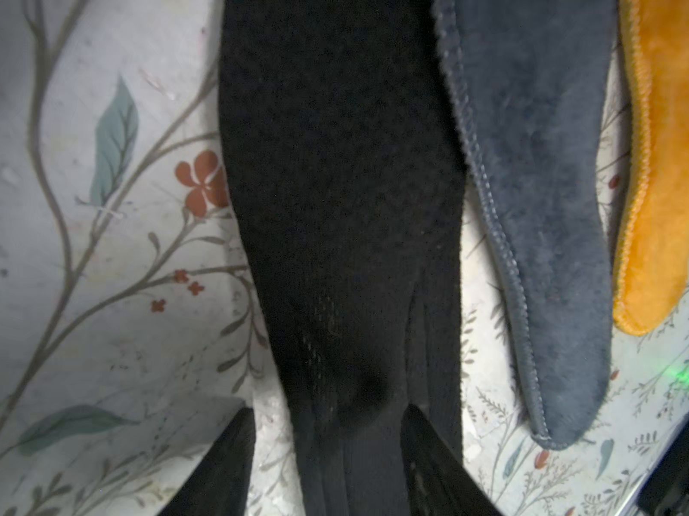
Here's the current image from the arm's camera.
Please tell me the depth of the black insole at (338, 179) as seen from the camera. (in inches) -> About 3.3 inches.
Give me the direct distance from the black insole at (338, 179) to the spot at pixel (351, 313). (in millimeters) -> About 39 millimeters.
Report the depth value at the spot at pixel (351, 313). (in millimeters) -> Somewhere near 94 millimeters.
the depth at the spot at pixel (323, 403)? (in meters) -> 0.099 meters from the camera.
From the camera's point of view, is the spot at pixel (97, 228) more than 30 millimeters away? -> Yep.
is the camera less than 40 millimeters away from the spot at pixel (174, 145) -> Nope.
